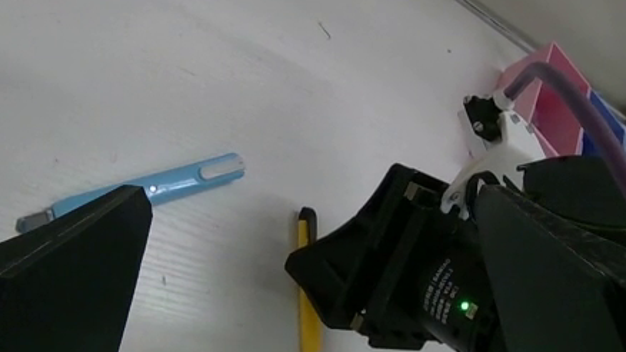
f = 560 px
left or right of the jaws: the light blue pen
left
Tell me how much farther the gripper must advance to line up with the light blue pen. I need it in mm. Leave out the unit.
112
